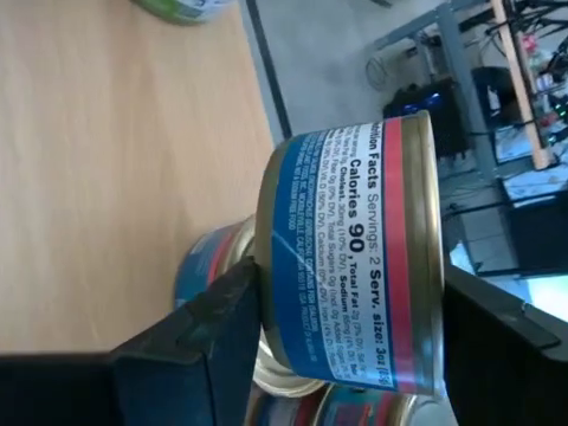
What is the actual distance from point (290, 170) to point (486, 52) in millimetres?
2996

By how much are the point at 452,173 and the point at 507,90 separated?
645 mm

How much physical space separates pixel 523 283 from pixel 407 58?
220.6 centimetres

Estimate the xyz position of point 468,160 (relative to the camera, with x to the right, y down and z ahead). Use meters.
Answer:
(1.232, -0.352, 2.527)

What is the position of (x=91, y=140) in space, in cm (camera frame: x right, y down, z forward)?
(-8.4, -3.2, 16.9)

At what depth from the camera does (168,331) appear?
6.6 centimetres

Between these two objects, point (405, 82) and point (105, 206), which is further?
point (405, 82)

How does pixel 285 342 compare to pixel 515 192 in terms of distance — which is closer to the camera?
pixel 285 342

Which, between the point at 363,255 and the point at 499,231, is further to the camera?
the point at 499,231

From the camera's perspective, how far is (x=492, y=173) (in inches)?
95.65

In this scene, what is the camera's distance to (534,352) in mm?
56

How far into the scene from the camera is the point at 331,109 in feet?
6.974

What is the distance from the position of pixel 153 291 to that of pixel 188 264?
2.0 cm

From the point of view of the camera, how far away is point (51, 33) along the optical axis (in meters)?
0.165

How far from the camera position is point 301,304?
8.7 centimetres

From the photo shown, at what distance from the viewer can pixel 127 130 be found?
18.2 centimetres

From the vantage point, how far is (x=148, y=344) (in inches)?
2.44

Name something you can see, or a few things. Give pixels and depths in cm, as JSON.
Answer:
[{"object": "can", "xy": [352, 256], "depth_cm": 8.2}]
